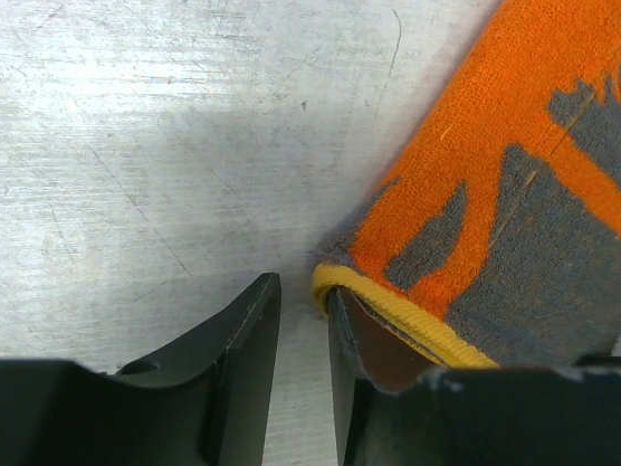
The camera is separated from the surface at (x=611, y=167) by 7.0 inches.
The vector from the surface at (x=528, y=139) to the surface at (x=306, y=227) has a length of 3.6 inches.
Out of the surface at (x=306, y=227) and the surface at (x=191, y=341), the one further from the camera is the surface at (x=306, y=227).
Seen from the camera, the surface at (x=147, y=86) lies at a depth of 5.1 inches.
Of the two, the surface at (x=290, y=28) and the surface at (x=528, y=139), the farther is the surface at (x=528, y=139).
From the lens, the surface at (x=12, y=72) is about 4.7 inches away.
